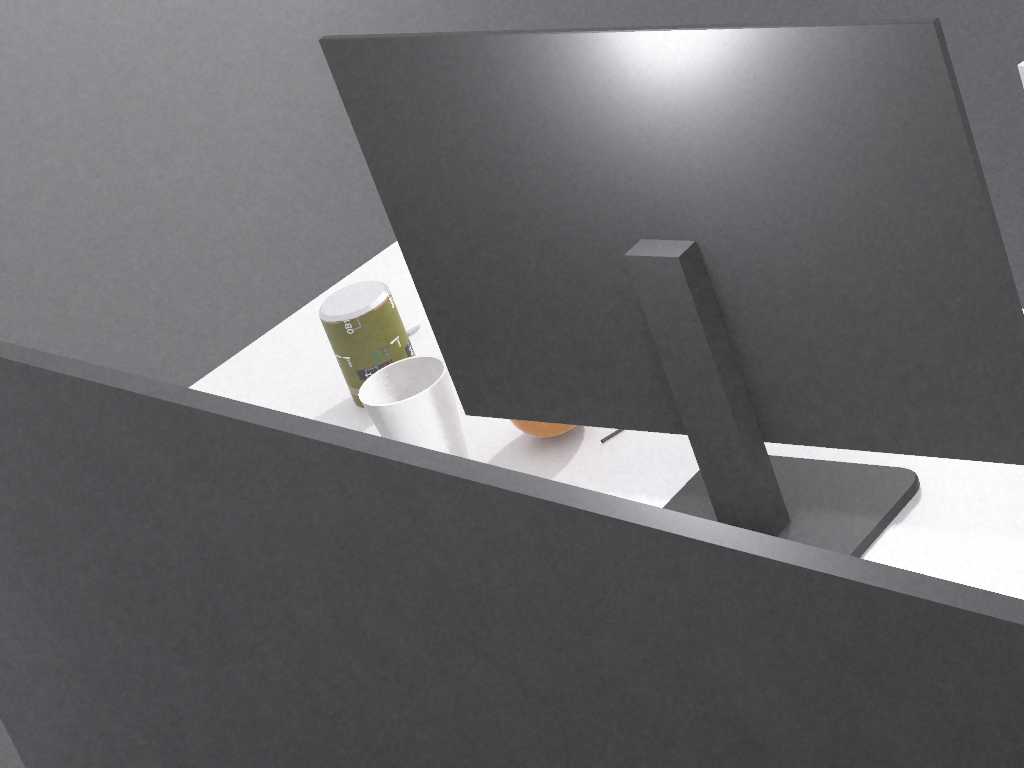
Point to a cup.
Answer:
(416, 404)

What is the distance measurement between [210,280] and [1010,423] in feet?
9.883

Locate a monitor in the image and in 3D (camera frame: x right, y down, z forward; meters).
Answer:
(707, 248), at (0.154, -0.107, 2.271)

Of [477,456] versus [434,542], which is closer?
[434,542]

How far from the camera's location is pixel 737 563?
5.910ft

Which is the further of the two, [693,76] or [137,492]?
[137,492]

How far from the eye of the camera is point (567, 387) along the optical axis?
247.0 centimetres

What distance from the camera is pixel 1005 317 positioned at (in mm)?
2123

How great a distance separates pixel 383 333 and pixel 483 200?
0.435m

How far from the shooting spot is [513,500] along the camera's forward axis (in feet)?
6.429

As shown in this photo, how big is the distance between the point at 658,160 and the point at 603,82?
7.5 centimetres

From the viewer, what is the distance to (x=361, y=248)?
494.8 cm

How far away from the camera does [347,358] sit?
2.822 metres

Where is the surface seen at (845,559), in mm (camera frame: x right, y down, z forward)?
(201, 106, 1743)

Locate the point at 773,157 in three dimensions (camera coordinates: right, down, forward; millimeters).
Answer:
(197, -171, 2174)

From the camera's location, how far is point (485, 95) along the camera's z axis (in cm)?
232.7

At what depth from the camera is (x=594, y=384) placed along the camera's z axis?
244.6 centimetres

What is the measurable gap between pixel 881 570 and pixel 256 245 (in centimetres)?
348.0

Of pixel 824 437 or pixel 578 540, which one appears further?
pixel 824 437
